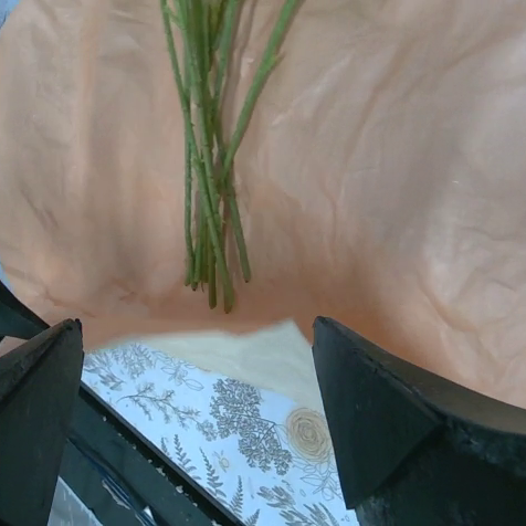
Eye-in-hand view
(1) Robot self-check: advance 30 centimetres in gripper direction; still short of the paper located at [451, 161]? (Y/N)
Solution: N
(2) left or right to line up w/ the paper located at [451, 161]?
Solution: Right
